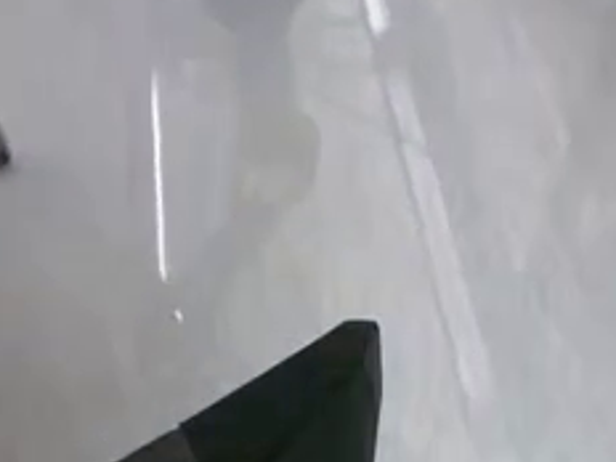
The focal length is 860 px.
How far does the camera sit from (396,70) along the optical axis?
20.84 inches

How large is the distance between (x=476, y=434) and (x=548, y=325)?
0.071 m

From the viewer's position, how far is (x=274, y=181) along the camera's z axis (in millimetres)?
486

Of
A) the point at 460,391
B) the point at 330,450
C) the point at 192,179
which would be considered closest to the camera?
the point at 330,450

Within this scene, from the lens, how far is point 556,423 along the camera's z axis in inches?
15.88

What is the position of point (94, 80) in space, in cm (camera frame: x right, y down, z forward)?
(-11.8, -8.6, 52.8)

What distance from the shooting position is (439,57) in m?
0.534

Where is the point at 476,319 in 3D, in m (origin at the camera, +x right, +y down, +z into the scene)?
(0.087, 0.046, 0.436)

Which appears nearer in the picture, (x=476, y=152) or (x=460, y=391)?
(x=460, y=391)

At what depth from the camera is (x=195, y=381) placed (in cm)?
42.6

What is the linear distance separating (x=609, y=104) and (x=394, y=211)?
0.159 m

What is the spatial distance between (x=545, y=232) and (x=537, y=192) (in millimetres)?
27

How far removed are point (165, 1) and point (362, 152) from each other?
167 millimetres

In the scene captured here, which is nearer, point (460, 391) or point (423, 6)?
point (460, 391)

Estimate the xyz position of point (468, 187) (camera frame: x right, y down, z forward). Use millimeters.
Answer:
(91, -25, 480)

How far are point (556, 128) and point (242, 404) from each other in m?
0.453

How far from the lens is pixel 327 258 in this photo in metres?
0.458

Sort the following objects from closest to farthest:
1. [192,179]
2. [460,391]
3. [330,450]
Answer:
[330,450] → [460,391] → [192,179]

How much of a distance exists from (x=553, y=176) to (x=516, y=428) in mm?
155

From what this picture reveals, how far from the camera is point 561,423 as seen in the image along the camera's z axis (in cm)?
40.3

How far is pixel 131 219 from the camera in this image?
47.6cm

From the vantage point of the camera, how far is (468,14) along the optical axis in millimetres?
555

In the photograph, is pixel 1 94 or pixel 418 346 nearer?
pixel 418 346
